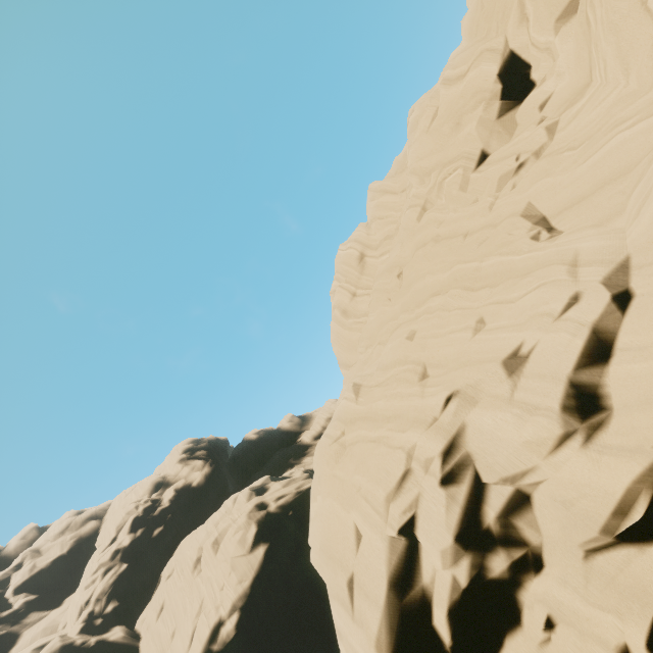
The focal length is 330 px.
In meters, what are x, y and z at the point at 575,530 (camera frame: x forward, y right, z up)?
(7.18, 5.49, -4.48)

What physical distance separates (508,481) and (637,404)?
10.9 ft

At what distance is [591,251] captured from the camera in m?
9.57

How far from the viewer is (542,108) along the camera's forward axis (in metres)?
14.1

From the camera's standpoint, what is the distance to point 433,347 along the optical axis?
39.0 feet

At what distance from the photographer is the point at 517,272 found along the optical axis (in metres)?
11.2

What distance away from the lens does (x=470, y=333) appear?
36.0ft

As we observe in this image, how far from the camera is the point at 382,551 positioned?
976cm

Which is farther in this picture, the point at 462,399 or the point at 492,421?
the point at 462,399

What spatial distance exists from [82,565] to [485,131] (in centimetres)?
9314

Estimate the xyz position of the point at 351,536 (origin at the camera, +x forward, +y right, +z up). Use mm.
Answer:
(10594, 811, -6803)

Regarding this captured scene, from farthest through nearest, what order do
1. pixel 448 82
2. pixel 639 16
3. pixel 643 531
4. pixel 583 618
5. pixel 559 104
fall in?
pixel 448 82 → pixel 559 104 → pixel 639 16 → pixel 583 618 → pixel 643 531

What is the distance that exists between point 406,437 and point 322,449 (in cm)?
491

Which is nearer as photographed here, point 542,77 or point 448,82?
point 542,77

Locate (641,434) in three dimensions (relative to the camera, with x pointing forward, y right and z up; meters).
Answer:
(6.89, 6.65, -2.27)

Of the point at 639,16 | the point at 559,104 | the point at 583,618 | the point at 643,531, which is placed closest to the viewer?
the point at 643,531

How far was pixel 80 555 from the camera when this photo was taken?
65875 mm

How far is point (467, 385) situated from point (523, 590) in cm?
539

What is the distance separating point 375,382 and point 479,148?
1217 cm

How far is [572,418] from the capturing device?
7.77 m

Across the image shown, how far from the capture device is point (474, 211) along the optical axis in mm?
15266

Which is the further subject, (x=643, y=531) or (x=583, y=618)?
(x=583, y=618)

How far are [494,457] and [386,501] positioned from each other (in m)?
3.42
